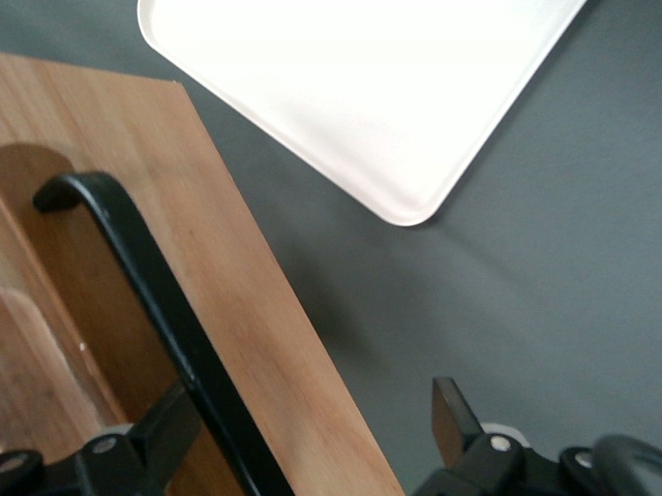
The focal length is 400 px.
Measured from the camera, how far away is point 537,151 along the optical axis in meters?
0.30

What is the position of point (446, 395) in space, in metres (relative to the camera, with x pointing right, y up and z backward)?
(0.034, -0.045, -0.121)

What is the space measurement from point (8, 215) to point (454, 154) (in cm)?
29.3

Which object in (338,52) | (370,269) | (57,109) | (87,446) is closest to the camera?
(87,446)

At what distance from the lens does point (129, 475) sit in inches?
3.37

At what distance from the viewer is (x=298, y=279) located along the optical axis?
0.43 m

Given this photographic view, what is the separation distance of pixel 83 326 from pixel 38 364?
0.03 meters

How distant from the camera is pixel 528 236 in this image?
12.70 inches

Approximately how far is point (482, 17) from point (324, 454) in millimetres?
313

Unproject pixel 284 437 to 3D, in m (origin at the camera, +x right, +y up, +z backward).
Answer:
(-0.022, -0.083, -0.175)

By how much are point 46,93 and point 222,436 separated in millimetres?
160

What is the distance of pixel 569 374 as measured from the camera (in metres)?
0.34

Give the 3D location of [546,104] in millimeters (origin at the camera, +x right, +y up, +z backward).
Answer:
(156, 107, -293)

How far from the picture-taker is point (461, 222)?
1.124ft

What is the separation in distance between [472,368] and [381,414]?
122 mm

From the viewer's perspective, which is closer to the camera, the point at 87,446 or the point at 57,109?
the point at 87,446

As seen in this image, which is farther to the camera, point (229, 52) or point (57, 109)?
point (229, 52)

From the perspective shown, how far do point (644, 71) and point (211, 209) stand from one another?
11.57 inches

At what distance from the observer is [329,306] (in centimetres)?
42.6

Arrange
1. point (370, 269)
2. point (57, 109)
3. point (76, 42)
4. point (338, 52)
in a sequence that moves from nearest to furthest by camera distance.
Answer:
point (57, 109), point (338, 52), point (370, 269), point (76, 42)

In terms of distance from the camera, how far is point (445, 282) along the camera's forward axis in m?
0.36

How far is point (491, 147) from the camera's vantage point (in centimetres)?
31.7

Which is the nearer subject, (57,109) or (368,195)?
(57,109)
